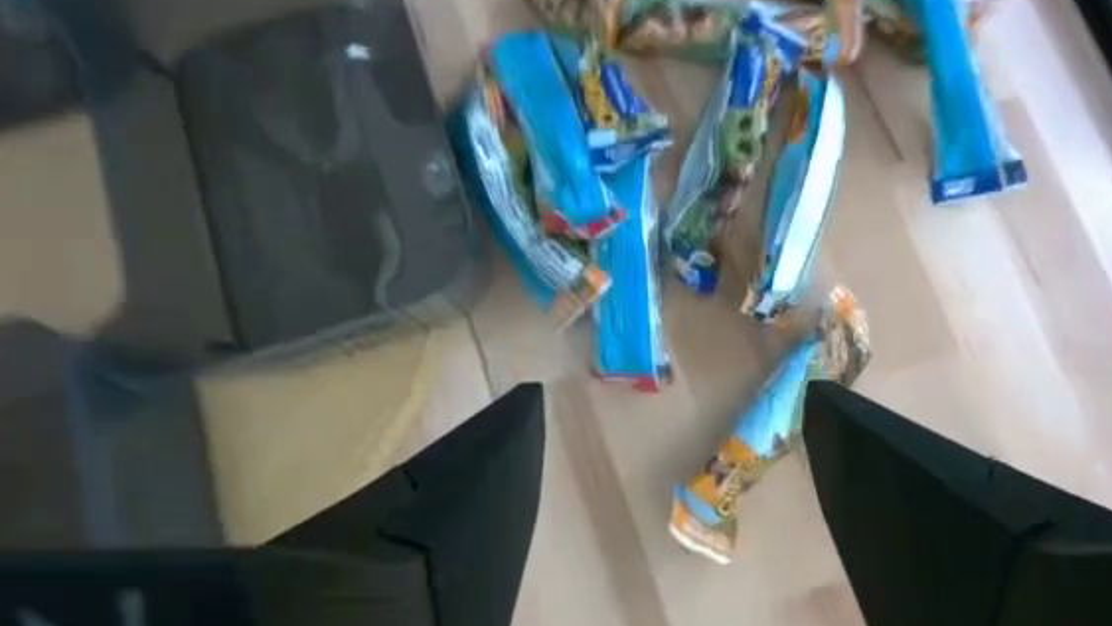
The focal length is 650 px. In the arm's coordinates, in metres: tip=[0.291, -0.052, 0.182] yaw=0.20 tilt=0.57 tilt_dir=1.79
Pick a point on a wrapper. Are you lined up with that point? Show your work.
Wrapper: pixel (832, 356)
Where the gripper would land: (656, 431)
Error right in the image: about 0.078 m
Error up in the image: about 0.033 m
Image right, in the arm's axes = (cos(yaw), sin(yaw)) = (cos(0.20), sin(0.20)) = (0.980, 0.199)
Image up, in the arm's axes = (-sin(yaw), cos(yaw)) = (-0.199, 0.980)
Move = error right * image right + error up * image up = 0.078 * (0.980, 0.199) + 0.033 * (-0.199, 0.980) = (0.070, 0.048) m
Target = tip + move = (0.291, -0.052) + (0.070, 0.048) = (0.361, -0.004) m
Length of the move = sqrt(0.070^2 + 0.048^2) = 0.085 m
Lined up (within 0.02 m)? 0.085 >= 0.02, so no
